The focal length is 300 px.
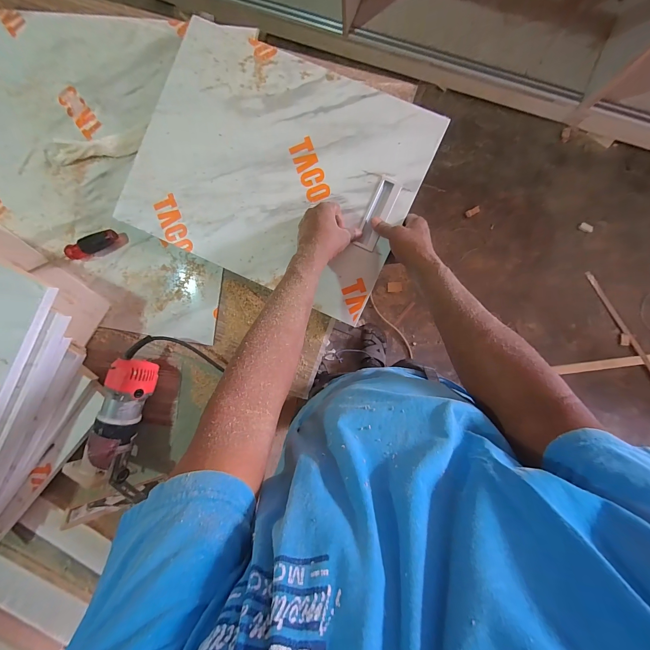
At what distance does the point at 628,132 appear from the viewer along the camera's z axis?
135.4 centimetres

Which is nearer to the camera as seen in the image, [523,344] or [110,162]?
[523,344]

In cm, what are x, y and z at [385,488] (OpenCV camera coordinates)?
(4.7, 12.8, 23.7)

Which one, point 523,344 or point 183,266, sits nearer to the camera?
point 523,344

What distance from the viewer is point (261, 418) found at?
30.2 cm

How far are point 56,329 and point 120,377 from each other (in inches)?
5.07

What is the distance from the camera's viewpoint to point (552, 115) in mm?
1304

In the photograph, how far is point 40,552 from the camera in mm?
663

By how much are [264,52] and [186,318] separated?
0.517m

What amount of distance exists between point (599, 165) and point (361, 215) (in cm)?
148.2

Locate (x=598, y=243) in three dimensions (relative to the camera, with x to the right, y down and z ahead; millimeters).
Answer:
(1256, -377, 1364)

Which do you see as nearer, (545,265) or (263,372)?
(263,372)

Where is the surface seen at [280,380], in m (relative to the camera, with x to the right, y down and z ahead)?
(-0.049, 0.061, 0.325)

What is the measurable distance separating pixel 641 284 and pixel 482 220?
749 mm

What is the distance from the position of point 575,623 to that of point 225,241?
584 millimetres

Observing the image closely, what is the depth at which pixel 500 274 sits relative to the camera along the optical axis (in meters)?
1.346

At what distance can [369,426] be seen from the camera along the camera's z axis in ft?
1.006

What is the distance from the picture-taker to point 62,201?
1.982 feet

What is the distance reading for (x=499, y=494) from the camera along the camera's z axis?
20.8cm

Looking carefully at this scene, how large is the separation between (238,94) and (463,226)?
44.92 inches

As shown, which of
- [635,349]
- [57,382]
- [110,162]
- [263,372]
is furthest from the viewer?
[635,349]

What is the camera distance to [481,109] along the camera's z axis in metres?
1.362

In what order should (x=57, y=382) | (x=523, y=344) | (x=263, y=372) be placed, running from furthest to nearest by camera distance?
1. (x=57, y=382)
2. (x=523, y=344)
3. (x=263, y=372)
